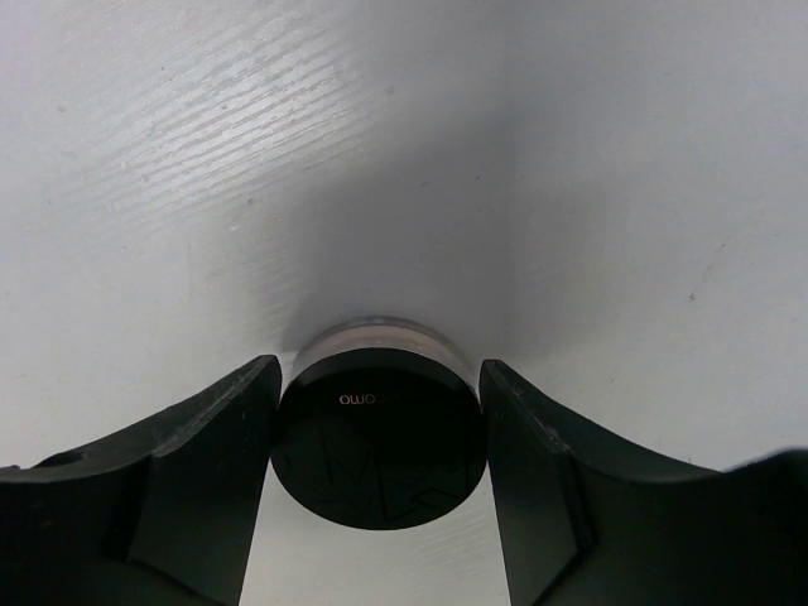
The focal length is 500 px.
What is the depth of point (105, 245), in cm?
13.8
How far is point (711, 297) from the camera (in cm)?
15.1
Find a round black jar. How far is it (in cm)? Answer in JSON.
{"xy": [379, 442], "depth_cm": 13.7}
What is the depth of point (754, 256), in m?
0.145
